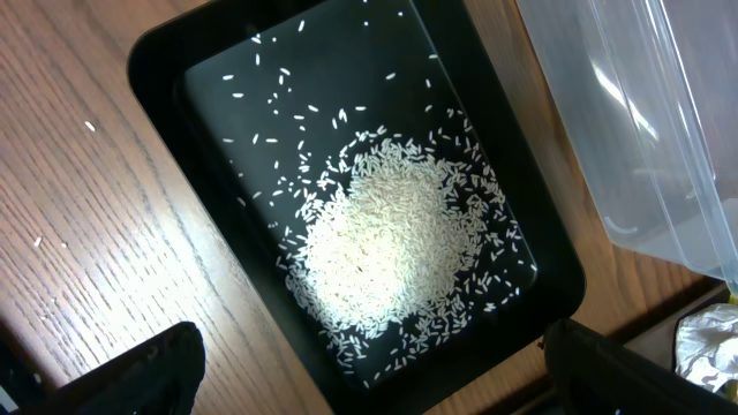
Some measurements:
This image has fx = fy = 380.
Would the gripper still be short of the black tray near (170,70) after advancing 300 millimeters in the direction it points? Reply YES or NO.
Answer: NO.
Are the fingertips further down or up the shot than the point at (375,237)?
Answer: In the shot, the fingertips appear further down.
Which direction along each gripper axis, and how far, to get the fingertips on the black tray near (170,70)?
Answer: Move the gripper 4.6 inches to the left, 1.9 inches up and 6.3 inches forward.
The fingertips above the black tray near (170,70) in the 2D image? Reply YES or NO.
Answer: NO.
